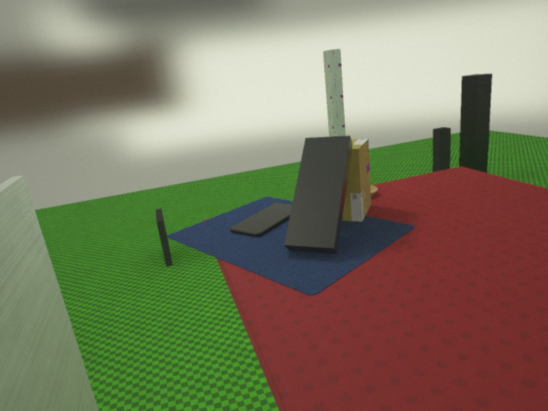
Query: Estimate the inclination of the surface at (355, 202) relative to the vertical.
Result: 0°
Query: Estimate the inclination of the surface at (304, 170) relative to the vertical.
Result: 46°
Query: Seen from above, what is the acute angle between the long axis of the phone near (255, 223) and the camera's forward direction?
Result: 38°
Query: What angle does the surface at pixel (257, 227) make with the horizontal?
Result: 0°
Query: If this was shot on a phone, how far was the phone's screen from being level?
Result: 72°
